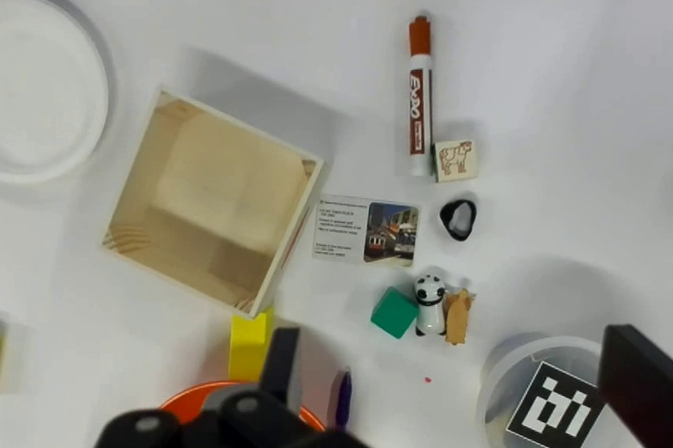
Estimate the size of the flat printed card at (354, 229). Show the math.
True span ≈ 8.5 cm
Endpoints: (316, 225), (416, 237)
Span in pixels = √((416 − 316)² + (237 − 225)²) = 101 px
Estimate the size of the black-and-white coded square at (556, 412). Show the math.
True span ≈ 5.7 cm
Endpoints: (540, 445), (574, 376)
Span in pixels = √((574 − 540)² + (445 − 376)²) = 77 px
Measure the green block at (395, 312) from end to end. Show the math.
True span ≈ 3.4 cm
Endpoints: (383, 330), (406, 296)
Span in pixels = √((406 − 383)² + (330 − 296)²) = 41 px
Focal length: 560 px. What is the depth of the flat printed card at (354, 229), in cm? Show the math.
Distance = focal length × true span / span in pixels = 560 × 8.5 / 101 = 47.1 cm
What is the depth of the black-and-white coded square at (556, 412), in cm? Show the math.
Distance = focal length × true span / span in pixels = 560 × 5.7 / 77 = 41.5 cm
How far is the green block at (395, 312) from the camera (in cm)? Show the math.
Distance = focal length × true span / span in pixels = 560 × 3.4 / 41 = 46.4 cm
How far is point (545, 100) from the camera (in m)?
0.444
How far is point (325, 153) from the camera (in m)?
0.466
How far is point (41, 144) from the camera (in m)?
0.477
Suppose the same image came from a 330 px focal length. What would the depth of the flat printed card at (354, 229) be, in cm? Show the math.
Distance = focal length × true span / span in pixels = 330 × 8.5 / 101 = 27.8 cm
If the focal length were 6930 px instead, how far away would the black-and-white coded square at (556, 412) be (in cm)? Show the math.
Distance = focal length × true span / span in pixels = 6930 × 5.7 / 77 = 513.0 cm
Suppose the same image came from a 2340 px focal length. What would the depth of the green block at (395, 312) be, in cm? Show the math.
Distance = focal length × true span / span in pixels = 2340 × 3.4 / 41 = 194.0 cm
